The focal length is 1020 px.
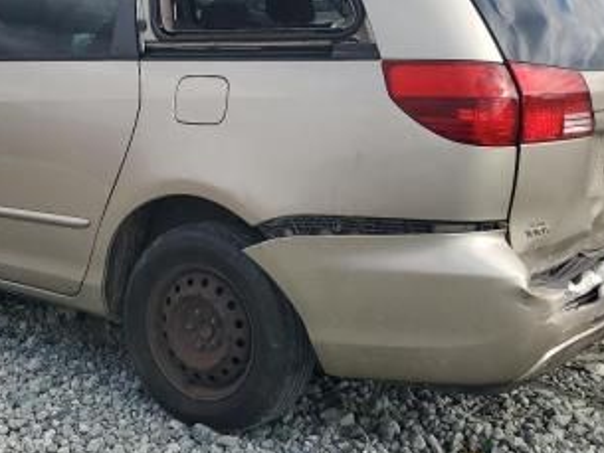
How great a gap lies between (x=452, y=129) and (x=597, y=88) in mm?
596

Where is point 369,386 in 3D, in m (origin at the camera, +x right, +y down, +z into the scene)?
(0.25, 0.61, 3.95)

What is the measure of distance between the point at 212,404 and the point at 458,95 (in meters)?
1.31

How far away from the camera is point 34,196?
3709 mm

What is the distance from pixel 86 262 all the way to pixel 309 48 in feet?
3.84

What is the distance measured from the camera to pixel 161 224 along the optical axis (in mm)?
3578

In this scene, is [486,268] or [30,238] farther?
[30,238]

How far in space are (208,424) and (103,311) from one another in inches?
23.5

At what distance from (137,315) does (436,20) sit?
1.43 meters

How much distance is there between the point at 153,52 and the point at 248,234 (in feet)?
2.35

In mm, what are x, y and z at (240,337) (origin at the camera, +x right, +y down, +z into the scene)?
(-202, 362, 3352)

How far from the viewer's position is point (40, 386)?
382 cm

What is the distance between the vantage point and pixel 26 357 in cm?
410

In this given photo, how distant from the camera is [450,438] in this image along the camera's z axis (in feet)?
11.8

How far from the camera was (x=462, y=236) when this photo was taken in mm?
2983

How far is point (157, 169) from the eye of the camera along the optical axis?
132 inches

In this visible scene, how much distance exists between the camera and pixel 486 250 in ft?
9.78

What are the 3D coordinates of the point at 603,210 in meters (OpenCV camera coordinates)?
(0.97, -0.05, 3.46)

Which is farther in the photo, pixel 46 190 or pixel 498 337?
pixel 46 190

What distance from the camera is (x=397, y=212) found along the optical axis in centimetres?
301

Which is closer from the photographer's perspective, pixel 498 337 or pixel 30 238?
pixel 498 337
